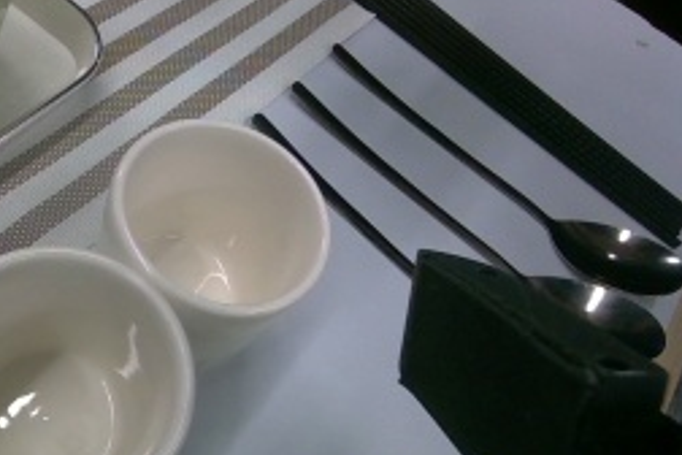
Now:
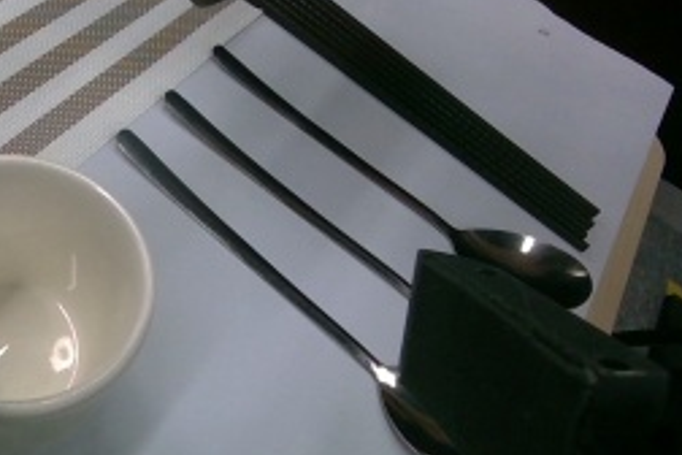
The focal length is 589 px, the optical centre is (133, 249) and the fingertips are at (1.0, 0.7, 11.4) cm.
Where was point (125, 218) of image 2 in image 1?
[308, 180]
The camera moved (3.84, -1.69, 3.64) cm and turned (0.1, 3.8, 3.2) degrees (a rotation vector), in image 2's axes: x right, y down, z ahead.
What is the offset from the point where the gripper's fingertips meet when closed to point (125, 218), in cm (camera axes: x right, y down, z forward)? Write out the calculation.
In image 1: (308, 180)
Lens distortion: small
Corrected for the turn = (308, 180) rotated by (-0.1, -3.8, -3.2) degrees = (262, 174)
Disparity in x = 262 - 125 = 137 px
Pixels from centre = 262 - 133 = 129 px
Depth = (focal length × move right - pixels from centre × move ahead) / disparity = (589 × 3.84 - 129 × 3.64) / 137 = (2261.76 - 469.56) / 137 = 1792.2 / 137 = 13.1 cm
Right of the camera = (x - centre x) × depth / focal length = (125 - 133) × 13.1 / 589 = -0.2 cm
Down from the camera = (y - centre y) × depth / focal length = (218 - 249) × 13.1 / 589 = -0.7 cm
Offset = (right, down, depth) - fingertips = (-0.2, -0.7, 13.1) - (1.0, 0.7, 11.4) = (-1.2, -1.4, 1.7) cm
If I closed now, would that point be between the fingertips? no
